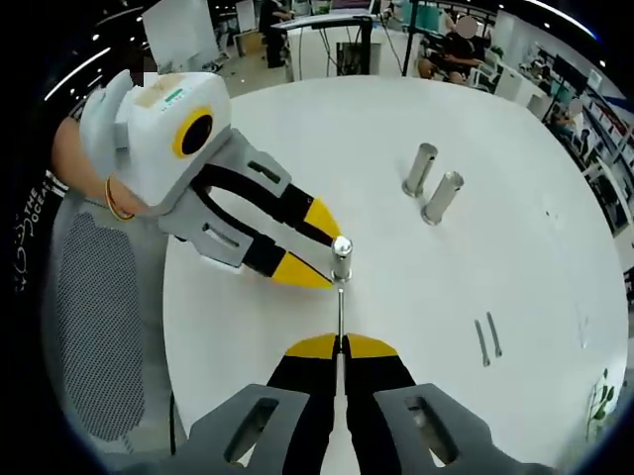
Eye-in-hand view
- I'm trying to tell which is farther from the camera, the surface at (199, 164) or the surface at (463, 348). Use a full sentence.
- From the camera's viewpoint, the farther of the surface at (199, 164) and the surface at (463, 348) is the surface at (463, 348).
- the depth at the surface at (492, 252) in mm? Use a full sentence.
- From where the picture was taken, the surface at (492, 252) is about 190 millimetres away.
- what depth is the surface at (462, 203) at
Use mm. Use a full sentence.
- From the viewpoint of this photo, the surface at (462, 203) is 220 millimetres away.
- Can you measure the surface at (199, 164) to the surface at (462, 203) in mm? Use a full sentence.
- The surface at (199, 164) and the surface at (462, 203) sit about 269 millimetres from each other.
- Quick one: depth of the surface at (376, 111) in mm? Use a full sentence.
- From where the picture was taken, the surface at (376, 111) is about 312 millimetres away.
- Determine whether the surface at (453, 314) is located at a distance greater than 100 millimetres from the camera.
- Yes.
